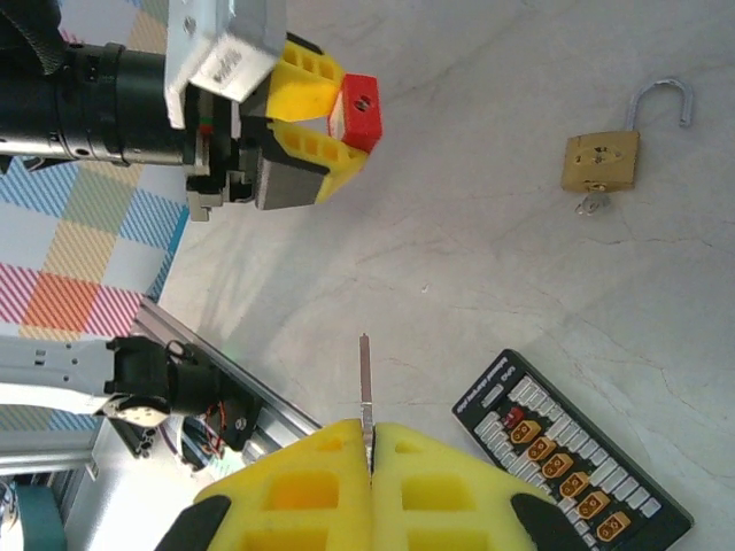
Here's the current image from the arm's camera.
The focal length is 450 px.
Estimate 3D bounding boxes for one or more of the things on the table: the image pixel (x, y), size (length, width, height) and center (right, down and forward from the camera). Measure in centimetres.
1. brass padlock: [604, 162]; [10.0, 5.3, 1.8]; [18.3, -10.0, 32.3] cm

